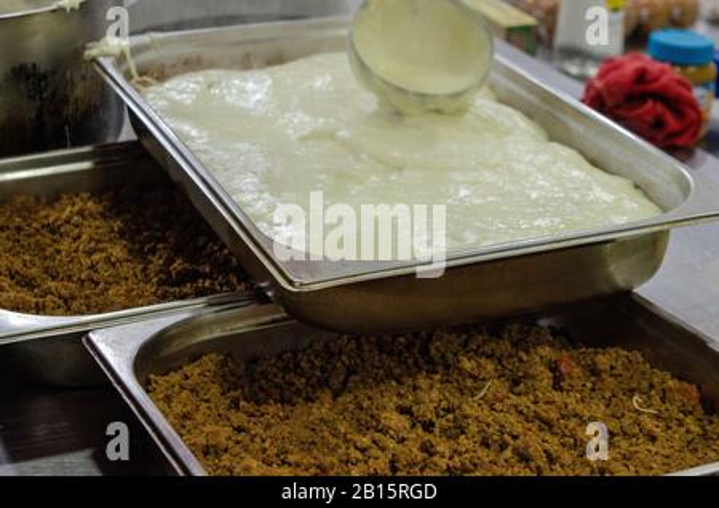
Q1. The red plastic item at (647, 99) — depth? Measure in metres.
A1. About 1.66 m from the camera.

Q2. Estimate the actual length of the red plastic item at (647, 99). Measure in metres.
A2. Roughly 0.12 m.

